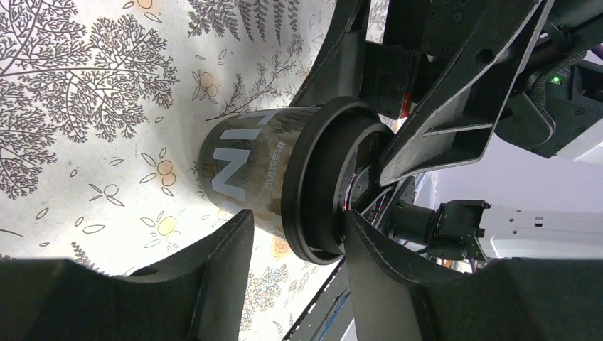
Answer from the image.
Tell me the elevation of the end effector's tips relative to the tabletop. The tips are 8.8 cm up.
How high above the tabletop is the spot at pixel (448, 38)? It's 12.5 cm up.
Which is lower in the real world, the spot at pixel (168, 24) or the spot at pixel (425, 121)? It's the spot at pixel (168, 24).
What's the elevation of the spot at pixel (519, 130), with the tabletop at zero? Its height is 16.8 cm.
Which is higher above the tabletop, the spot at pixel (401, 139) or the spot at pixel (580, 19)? The spot at pixel (580, 19) is higher.
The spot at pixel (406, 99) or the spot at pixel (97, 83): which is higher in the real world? The spot at pixel (406, 99) is higher.
